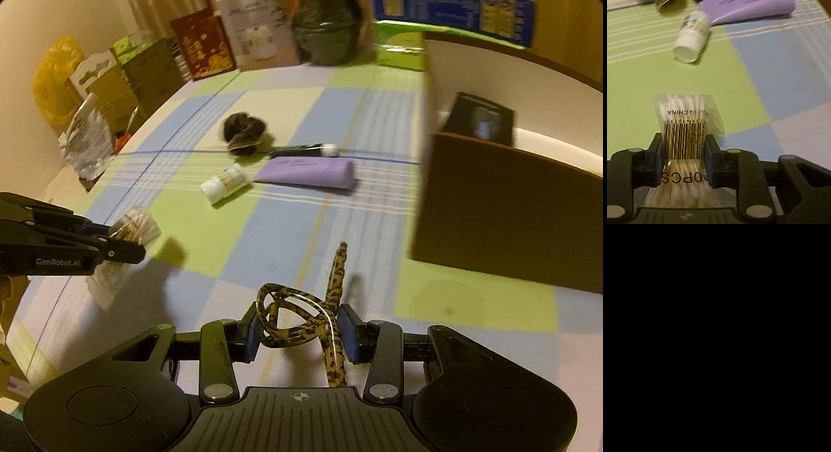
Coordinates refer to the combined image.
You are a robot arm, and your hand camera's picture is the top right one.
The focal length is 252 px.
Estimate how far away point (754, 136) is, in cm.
20.7
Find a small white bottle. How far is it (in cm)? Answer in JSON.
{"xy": [693, 36], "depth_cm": 22.8}
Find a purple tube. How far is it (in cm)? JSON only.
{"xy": [750, 5], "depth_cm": 26.5}
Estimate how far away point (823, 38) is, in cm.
27.1
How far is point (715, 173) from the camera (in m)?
0.10
